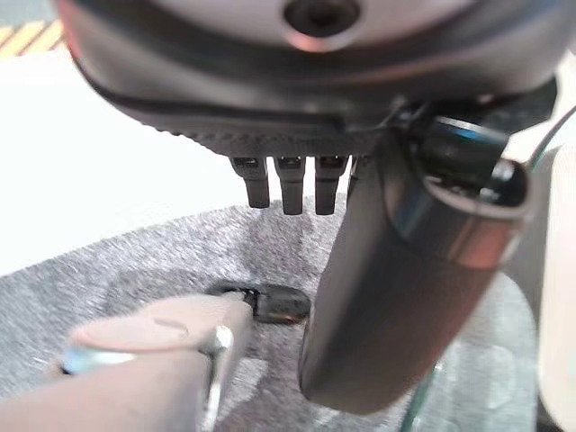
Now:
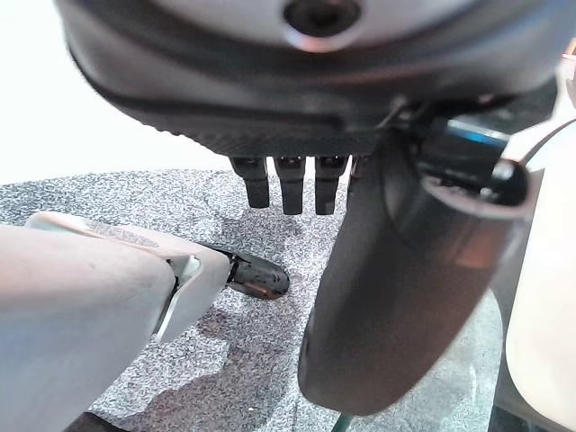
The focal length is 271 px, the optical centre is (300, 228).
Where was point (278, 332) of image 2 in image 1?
hidden
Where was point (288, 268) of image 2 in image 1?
[306, 289]
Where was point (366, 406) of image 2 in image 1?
on the gripper
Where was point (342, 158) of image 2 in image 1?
on the gripper
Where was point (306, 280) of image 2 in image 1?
hidden
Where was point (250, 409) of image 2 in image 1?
out of view
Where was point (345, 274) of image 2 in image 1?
on the gripper
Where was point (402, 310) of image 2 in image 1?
on the gripper
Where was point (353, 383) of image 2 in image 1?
on the gripper
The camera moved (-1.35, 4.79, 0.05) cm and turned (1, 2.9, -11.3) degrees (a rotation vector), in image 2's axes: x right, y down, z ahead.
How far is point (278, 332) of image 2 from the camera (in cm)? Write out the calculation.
In image 1: hidden, so can't triangulate
Depth ≈ 49.5 cm
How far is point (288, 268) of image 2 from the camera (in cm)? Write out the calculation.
In image 1: (306, 289)
Lens distortion: small
Without the rotation = (306, 289) rotated by (-1, -2.9, 11.3) degrees = (280, 293)
Shift in y = 293 − 268 = 25 px
Pixels from centre = 293 − 228 = 65 px
Depth = (focal length × move down − pixels from centre × move ahead) / shift = (271 × 4.79 − 65 × 0.05) / 25 = (1298.09 − 3.25) / 25 = 1294.84 / 25 = 51.8 cm
